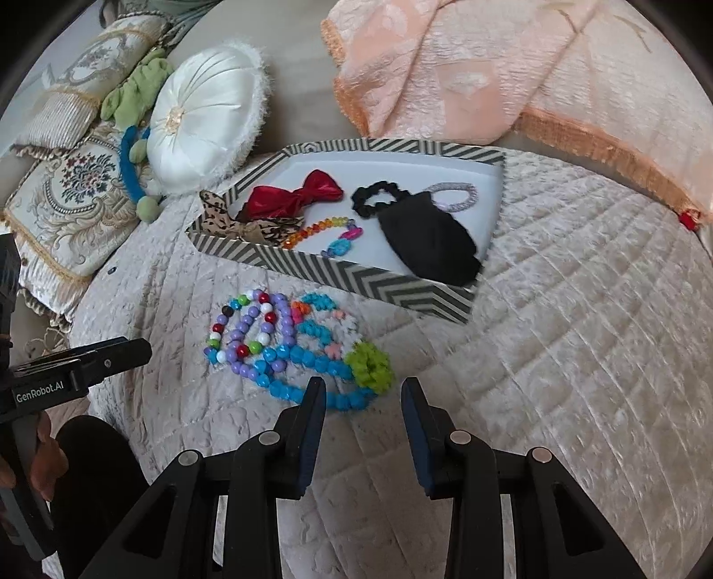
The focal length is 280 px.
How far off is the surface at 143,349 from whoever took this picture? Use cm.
14.7

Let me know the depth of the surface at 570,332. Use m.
0.152

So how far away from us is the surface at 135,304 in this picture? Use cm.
28.2

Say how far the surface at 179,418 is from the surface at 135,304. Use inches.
8.6

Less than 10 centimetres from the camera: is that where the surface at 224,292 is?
No.

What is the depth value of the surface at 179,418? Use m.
0.172

